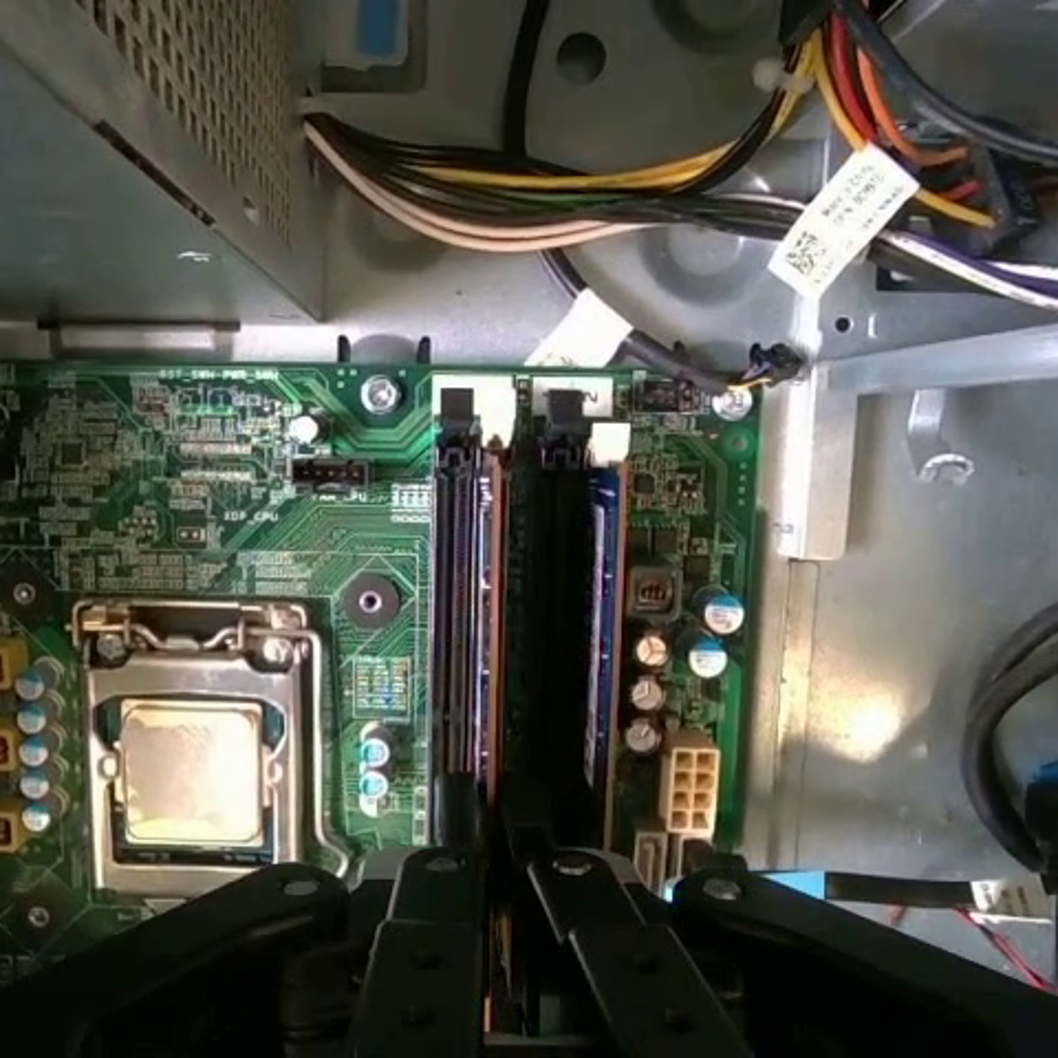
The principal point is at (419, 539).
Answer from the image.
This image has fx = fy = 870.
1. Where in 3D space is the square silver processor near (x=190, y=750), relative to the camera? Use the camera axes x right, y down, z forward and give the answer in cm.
-4.9, 4.5, 18.6
